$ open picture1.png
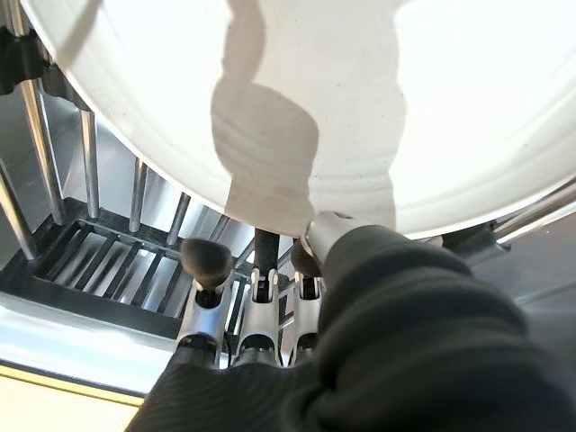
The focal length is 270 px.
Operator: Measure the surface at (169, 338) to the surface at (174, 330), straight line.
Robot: 0.6 centimetres
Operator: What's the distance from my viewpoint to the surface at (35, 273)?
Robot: 17.1 centimetres
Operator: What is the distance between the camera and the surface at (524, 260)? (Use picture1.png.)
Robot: 38.0 centimetres
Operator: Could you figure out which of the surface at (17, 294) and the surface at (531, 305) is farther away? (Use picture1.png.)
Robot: the surface at (531, 305)
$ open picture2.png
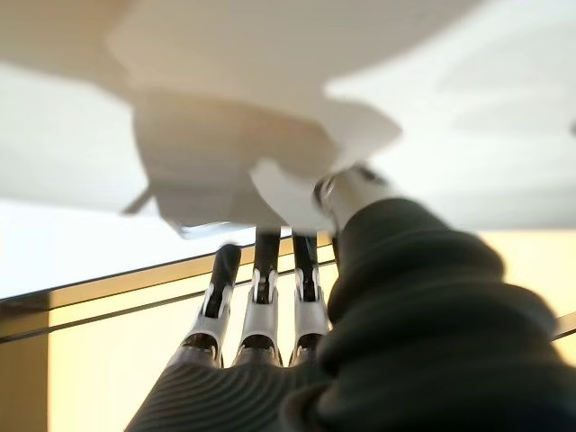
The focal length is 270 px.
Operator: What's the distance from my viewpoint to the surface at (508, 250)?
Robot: 55.4 centimetres
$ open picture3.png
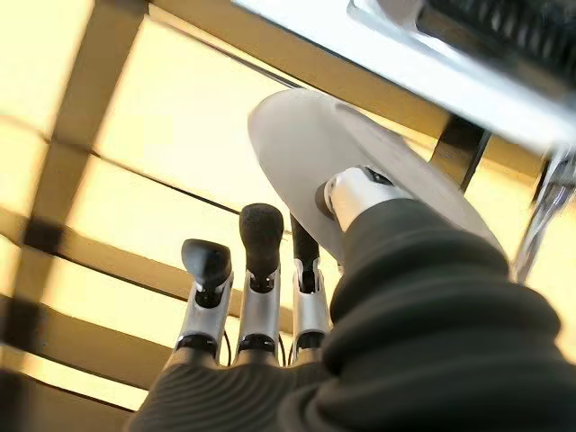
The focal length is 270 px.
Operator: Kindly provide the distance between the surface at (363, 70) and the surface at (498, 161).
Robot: 26.7 centimetres
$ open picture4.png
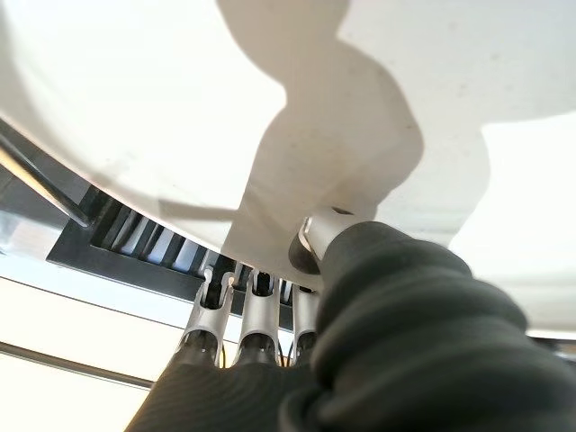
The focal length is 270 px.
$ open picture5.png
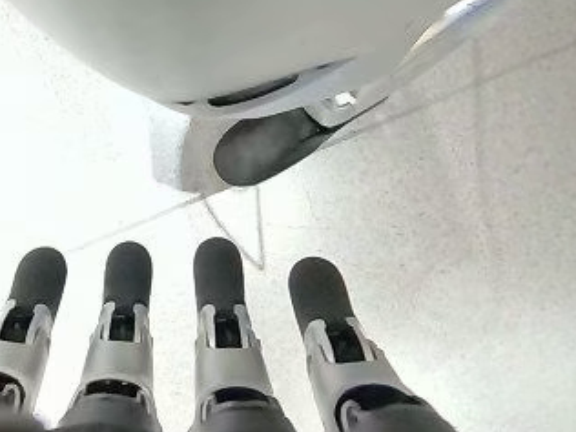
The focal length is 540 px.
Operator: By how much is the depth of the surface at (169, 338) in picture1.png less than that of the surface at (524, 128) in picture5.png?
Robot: 38.2 centimetres
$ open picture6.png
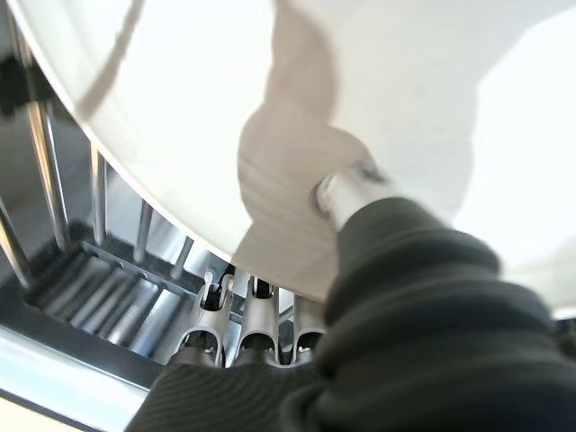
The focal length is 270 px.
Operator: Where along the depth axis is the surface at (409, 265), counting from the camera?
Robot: 5.3 centimetres
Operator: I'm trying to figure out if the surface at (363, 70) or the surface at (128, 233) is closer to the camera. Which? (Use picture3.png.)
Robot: the surface at (363, 70)
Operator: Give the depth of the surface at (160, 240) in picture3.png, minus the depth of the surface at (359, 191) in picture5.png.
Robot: -12.1 centimetres
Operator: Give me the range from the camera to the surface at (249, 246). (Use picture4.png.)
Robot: 11.9 centimetres
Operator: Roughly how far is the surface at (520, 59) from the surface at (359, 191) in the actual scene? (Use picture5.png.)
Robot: 16.8 centimetres
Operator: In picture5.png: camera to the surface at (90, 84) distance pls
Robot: 54.8 centimetres
